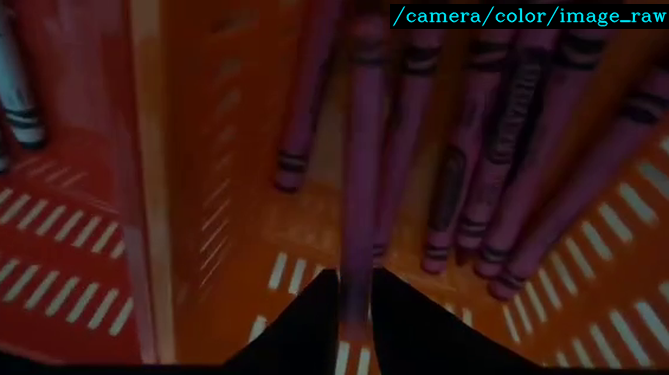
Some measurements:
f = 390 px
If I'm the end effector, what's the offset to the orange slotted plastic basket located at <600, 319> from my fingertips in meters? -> right: 0.060 m, down: 0.003 m, back: 0.016 m
